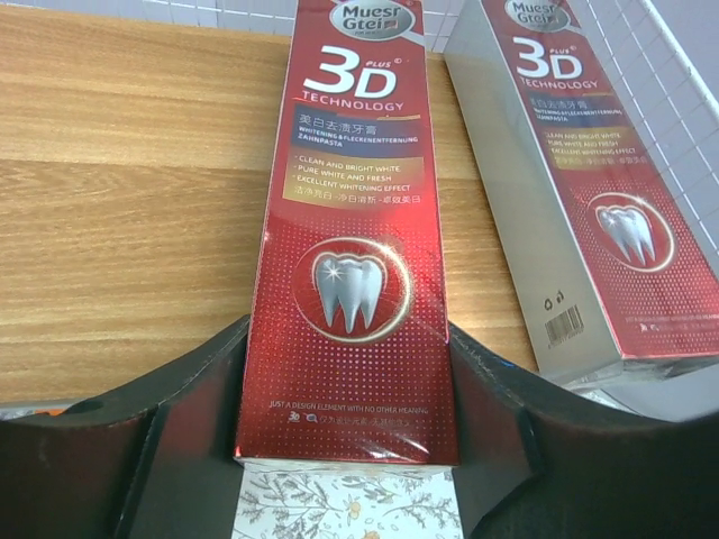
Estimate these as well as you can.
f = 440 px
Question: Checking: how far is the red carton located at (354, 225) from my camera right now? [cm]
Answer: 13.4

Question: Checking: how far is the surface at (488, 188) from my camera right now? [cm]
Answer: 20.4

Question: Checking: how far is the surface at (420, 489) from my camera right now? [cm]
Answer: 53.4

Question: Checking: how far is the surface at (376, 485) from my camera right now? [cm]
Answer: 52.6

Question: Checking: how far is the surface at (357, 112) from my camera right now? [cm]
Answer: 15.7

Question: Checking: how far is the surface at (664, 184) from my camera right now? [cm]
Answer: 17.4

